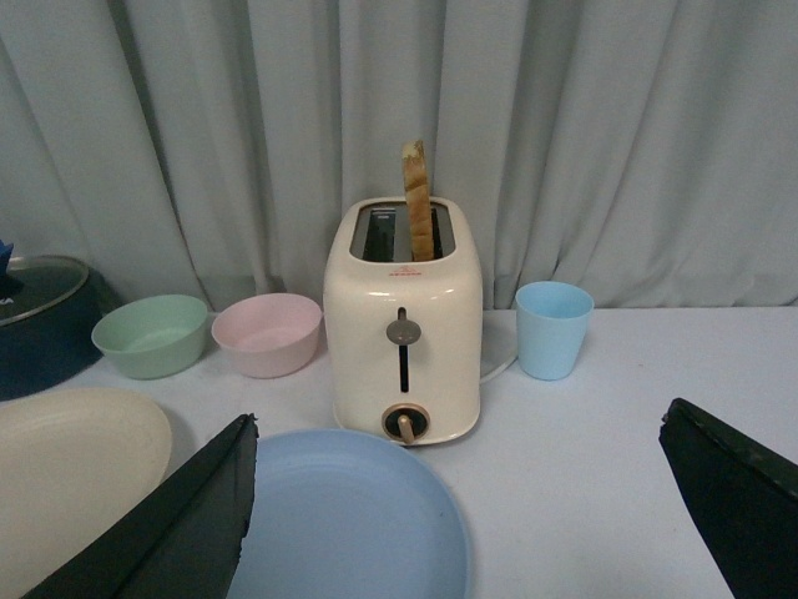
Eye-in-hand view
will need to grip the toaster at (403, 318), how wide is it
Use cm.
12 centimetres
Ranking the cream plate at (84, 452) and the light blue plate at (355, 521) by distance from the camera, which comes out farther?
The cream plate
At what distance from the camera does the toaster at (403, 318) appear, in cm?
36 centimetres
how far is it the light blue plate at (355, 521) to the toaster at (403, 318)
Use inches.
6 inches
